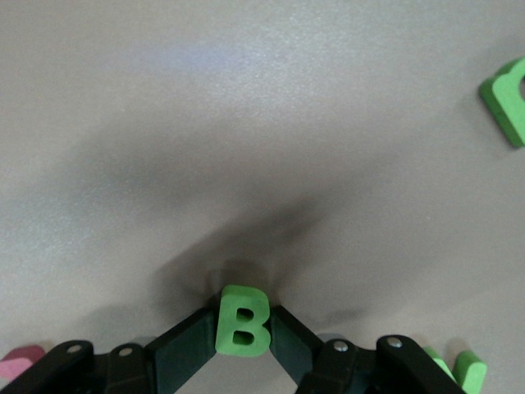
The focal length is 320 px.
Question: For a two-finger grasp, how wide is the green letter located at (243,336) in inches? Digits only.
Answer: 0.8

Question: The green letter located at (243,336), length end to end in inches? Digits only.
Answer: 1.2

